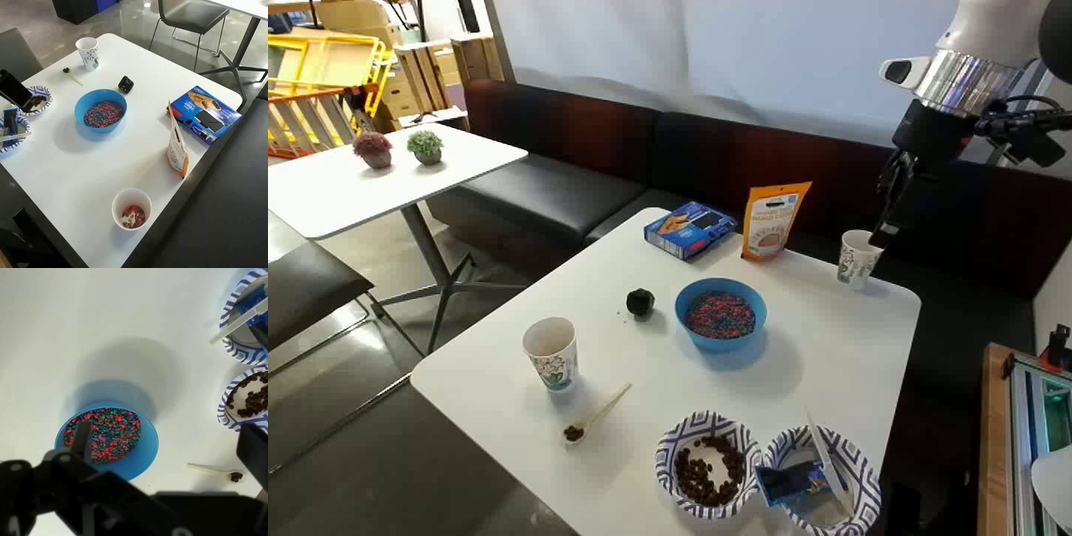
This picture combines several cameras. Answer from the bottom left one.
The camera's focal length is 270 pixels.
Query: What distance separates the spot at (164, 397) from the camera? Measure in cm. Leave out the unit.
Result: 49.7
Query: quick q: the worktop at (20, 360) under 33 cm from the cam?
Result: no
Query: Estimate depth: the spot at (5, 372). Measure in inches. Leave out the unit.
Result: 16.9
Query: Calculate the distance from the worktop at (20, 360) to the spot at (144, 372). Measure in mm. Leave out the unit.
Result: 202
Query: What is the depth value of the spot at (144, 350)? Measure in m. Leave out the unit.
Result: 0.444
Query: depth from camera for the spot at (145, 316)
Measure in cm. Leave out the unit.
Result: 41.5
